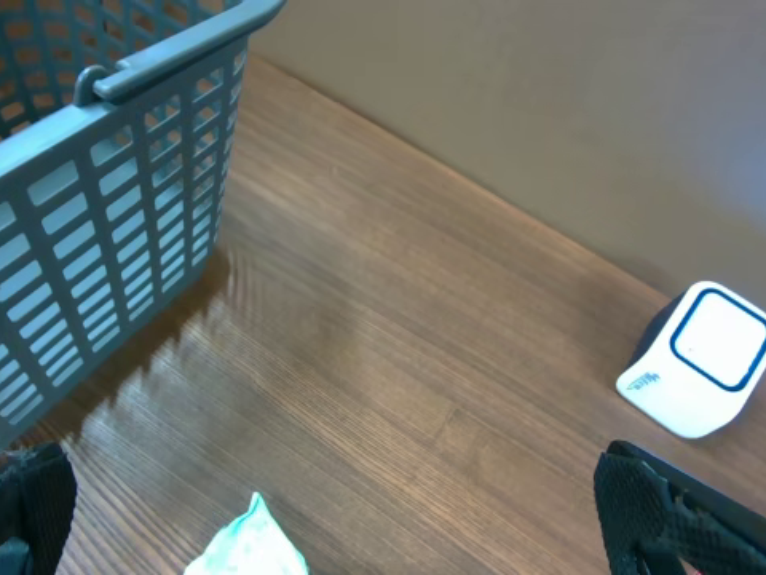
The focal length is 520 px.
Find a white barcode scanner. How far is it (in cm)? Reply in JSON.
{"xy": [710, 341], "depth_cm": 47.5}
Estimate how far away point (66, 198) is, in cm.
25.1
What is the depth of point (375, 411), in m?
0.460
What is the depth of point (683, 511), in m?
0.072
